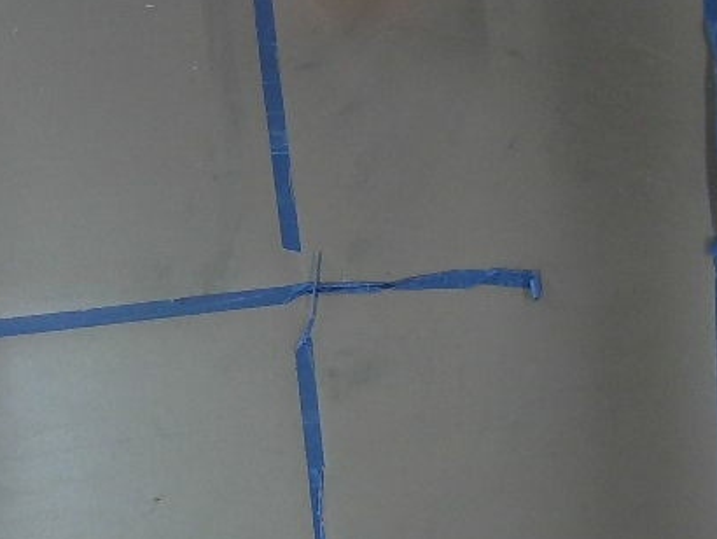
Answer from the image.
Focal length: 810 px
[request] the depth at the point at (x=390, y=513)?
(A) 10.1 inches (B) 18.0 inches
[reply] B
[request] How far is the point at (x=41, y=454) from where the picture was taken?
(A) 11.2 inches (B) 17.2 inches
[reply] B
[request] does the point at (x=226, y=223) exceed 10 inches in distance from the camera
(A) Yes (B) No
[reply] A
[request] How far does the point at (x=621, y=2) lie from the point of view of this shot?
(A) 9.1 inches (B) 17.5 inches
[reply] B
